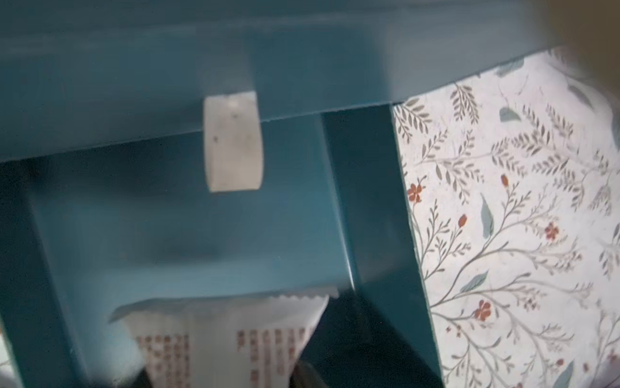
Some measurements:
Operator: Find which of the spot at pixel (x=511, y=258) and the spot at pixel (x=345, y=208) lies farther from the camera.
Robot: The spot at pixel (x=511, y=258).
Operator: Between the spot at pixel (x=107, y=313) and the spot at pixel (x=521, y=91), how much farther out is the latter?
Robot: ~0.152 meters.
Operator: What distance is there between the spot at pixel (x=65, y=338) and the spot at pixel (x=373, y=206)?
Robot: ~0.185 meters.
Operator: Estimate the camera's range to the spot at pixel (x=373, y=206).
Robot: ~0.201 meters.
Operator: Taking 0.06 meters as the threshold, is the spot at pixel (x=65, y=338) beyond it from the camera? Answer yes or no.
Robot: Yes.
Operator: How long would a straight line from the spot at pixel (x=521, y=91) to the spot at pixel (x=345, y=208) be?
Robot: ~0.189 meters.
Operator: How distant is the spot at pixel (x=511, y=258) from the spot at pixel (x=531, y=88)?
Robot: ~0.132 meters.
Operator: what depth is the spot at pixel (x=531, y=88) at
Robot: ~0.314 meters.
